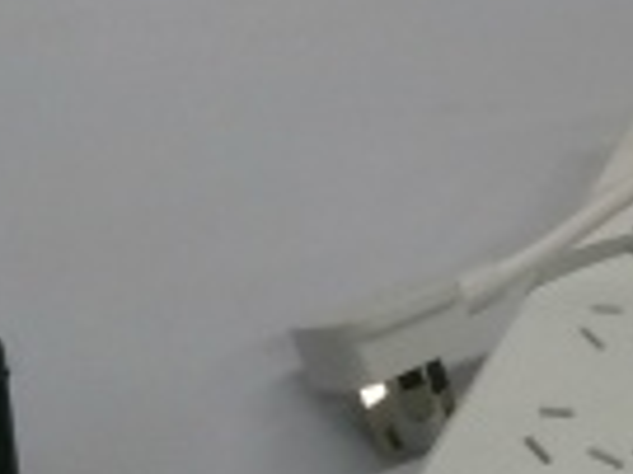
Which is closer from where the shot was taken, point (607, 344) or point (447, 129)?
point (607, 344)

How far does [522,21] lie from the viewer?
1.495 ft

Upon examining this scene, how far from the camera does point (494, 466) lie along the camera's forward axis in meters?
0.214

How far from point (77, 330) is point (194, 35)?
16.9 centimetres

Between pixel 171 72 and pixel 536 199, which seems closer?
pixel 536 199

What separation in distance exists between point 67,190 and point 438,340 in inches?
5.24

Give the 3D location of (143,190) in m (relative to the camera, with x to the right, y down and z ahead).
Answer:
(-0.053, -0.014, 0.315)

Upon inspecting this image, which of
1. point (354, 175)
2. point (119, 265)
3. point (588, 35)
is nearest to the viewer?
point (119, 265)

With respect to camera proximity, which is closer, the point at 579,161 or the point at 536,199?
the point at 536,199

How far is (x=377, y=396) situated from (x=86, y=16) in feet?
0.728

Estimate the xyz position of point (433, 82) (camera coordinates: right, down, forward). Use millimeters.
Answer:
(46, -59, 398)

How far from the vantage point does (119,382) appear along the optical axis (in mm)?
251

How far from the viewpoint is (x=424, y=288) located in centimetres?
23.4

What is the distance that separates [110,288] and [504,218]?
13.1 centimetres

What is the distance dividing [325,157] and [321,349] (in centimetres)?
12.2

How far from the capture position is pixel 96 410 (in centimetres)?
24.2

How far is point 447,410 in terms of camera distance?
24.5cm

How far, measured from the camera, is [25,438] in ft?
0.764

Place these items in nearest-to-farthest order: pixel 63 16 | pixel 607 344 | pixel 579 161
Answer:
1. pixel 607 344
2. pixel 579 161
3. pixel 63 16

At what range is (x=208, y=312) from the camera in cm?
27.6

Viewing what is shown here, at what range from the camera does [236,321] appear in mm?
274

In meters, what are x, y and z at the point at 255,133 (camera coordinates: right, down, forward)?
(-0.020, -0.034, 0.350)

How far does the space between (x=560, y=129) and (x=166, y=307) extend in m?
0.182
